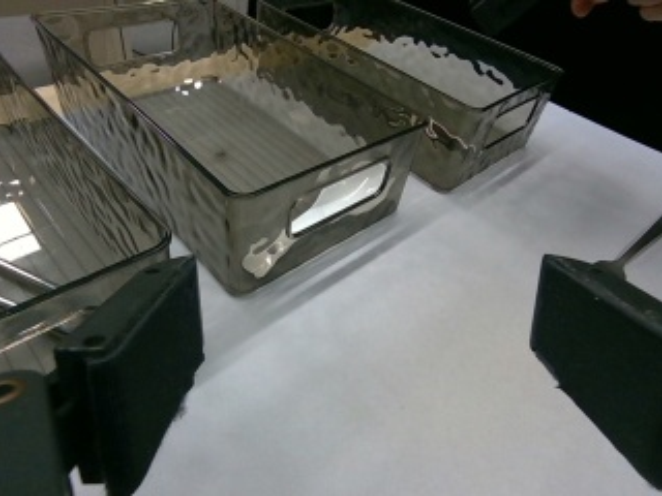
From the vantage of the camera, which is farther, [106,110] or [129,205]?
[106,110]

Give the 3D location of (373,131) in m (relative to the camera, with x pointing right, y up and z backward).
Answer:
(0.031, 0.086, -0.331)

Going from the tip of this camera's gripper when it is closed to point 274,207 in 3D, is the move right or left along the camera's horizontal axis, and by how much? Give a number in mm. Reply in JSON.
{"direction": "left", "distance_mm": 39}

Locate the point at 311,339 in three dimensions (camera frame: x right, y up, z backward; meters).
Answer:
(-0.011, -0.051, -0.249)

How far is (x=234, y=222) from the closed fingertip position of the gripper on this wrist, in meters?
0.12

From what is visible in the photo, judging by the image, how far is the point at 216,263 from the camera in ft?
0.84

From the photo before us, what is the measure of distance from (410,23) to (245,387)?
1.425 feet

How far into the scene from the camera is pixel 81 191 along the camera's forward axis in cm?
26.1

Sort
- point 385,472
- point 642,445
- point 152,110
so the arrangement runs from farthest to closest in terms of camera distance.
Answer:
1. point 152,110
2. point 385,472
3. point 642,445

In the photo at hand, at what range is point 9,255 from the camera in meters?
0.26

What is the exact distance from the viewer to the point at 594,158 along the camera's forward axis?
17.77 inches

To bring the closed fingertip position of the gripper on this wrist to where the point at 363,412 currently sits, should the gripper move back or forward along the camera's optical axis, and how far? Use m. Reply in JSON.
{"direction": "forward", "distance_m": 0.109}

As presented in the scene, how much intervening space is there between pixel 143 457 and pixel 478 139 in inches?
13.17

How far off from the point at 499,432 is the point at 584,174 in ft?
1.00

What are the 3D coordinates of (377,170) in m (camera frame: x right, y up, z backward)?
(0.032, 0.053, -0.305)

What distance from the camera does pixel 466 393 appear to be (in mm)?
238

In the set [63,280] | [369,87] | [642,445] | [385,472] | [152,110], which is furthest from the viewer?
[152,110]

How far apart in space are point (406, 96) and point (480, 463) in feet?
0.85

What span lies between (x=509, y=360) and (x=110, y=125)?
11.40 inches

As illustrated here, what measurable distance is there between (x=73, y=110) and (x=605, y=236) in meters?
0.43

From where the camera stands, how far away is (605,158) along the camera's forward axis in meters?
0.46

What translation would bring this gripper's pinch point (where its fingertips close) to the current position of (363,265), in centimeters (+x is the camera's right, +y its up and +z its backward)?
(1.1, -0.4, -18.3)

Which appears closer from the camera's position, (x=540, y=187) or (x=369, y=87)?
(x=369, y=87)

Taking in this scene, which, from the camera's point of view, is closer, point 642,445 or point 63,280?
point 642,445

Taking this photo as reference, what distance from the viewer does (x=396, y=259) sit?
30.6cm

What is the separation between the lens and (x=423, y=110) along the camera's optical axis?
13.60 inches

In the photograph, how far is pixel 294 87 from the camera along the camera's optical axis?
0.38m
